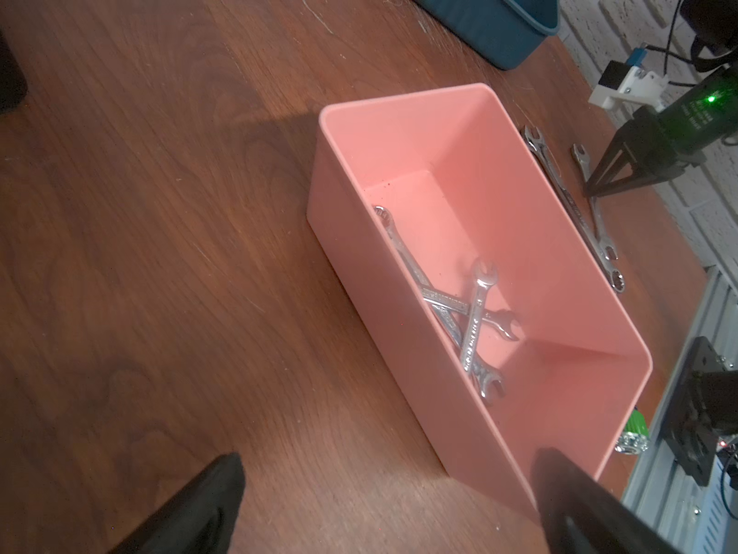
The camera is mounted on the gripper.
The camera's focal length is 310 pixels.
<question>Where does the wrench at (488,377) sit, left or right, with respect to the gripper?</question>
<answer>Right, as far as I can tell.</answer>
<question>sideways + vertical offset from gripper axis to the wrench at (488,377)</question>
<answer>It's 7.7 cm right and 9.0 cm down.</answer>
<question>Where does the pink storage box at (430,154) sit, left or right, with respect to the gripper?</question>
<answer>Right, as far as I can tell.</answer>
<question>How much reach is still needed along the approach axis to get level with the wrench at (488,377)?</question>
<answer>Approx. 12.7 cm.</answer>
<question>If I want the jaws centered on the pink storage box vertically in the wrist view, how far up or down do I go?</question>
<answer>Moving 5.6 cm up aligns it.</answer>
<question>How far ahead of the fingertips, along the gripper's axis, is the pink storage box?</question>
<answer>23.3 cm more.</answer>
